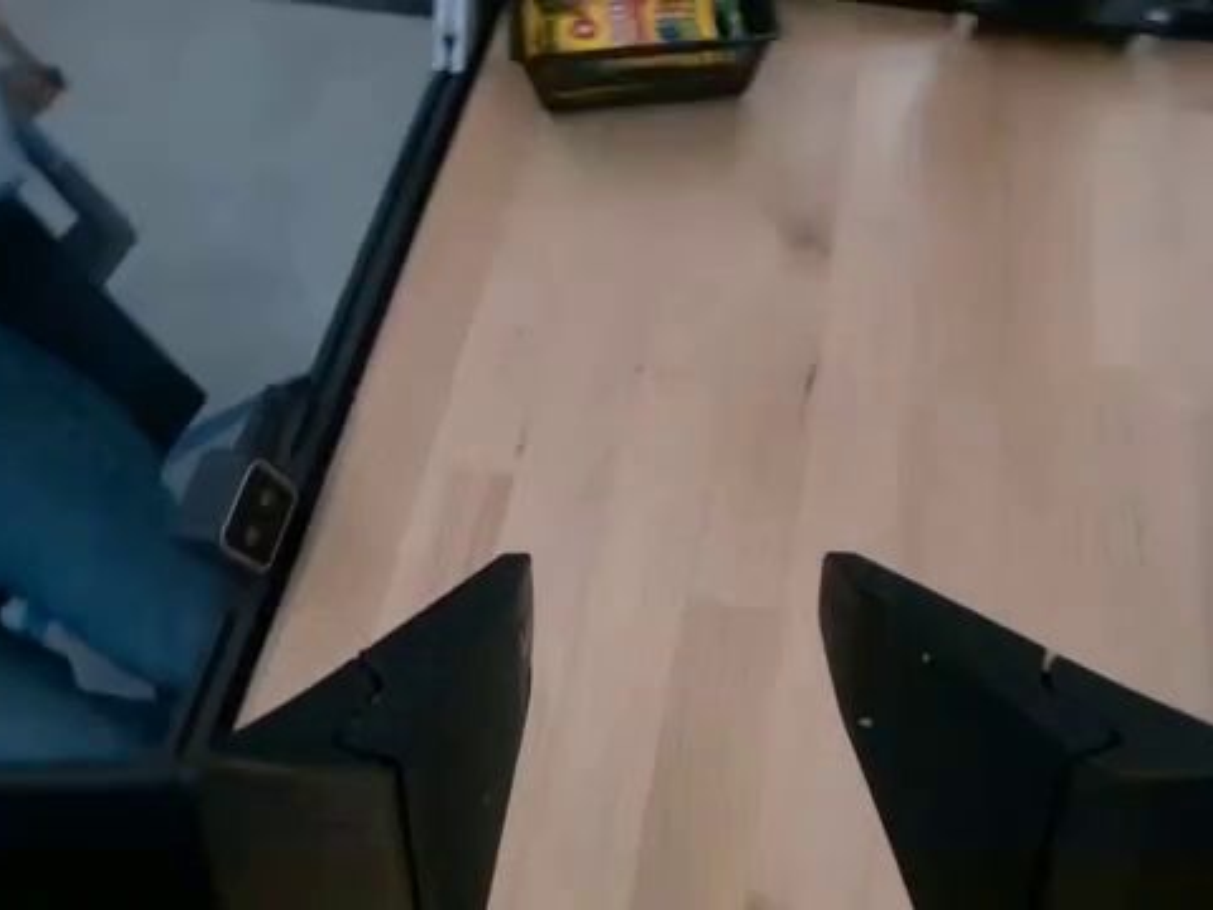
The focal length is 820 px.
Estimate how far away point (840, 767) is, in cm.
35.5
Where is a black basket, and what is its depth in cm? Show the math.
Position in the image: (650, 74)
Edges: (514, 55), (761, 55)
Span in the image = 761 − 514 = 247 px
Physical span ≈ 14.3 cm
Depth = focal length × physical span ÷ span in the image = 820 × 14.3 ÷ 247 = 47.5 cm
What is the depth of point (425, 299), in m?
0.46
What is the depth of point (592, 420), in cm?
42.6
